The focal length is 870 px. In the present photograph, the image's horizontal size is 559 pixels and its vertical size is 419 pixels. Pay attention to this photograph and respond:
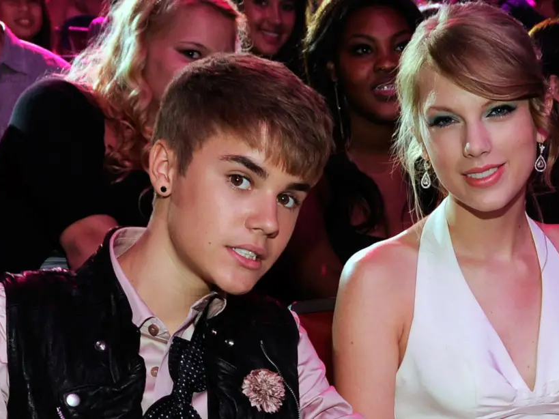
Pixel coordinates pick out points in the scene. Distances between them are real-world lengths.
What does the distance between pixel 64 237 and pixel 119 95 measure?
42 cm

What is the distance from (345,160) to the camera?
9.41ft

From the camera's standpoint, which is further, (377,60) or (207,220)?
(377,60)

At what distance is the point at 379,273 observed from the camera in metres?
1.95

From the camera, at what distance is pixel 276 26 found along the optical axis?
3.37 meters

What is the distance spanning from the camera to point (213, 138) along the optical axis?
60.9 inches

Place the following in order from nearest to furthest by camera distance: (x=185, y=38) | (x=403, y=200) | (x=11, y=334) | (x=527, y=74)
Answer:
1. (x=11, y=334)
2. (x=527, y=74)
3. (x=185, y=38)
4. (x=403, y=200)

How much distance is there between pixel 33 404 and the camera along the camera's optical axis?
1429mm

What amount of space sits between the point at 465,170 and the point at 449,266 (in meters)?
0.26

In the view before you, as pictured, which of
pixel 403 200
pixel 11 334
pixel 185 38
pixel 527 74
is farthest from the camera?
pixel 403 200

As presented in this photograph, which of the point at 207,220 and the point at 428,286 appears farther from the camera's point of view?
the point at 428,286

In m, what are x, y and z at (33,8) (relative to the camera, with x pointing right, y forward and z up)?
(-1.03, 3.69, 0.84)

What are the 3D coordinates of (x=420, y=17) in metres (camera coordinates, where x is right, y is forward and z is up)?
(0.49, 3.01, 0.66)

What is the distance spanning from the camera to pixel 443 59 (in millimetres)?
1884

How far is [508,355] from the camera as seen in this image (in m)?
1.92

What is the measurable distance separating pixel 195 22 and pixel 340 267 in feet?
2.85

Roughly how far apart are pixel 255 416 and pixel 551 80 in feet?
7.23

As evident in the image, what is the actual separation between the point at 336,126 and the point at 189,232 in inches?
59.2

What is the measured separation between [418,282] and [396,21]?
129 centimetres

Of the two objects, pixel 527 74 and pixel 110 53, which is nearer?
pixel 527 74

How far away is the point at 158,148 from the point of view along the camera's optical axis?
1616mm

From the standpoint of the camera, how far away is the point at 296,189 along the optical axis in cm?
159

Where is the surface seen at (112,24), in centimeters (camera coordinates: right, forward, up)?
(-49, 258, 55)
